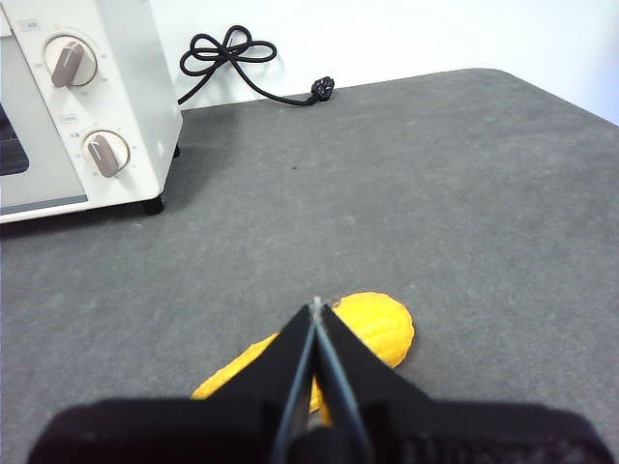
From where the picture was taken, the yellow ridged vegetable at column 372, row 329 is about 246 mm away.
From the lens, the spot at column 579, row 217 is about 371 mm away.
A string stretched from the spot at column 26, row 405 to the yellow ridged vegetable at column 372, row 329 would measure 210 mm.
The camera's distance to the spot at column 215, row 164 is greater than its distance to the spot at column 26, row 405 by 269 mm.
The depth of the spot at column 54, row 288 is 349 mm.
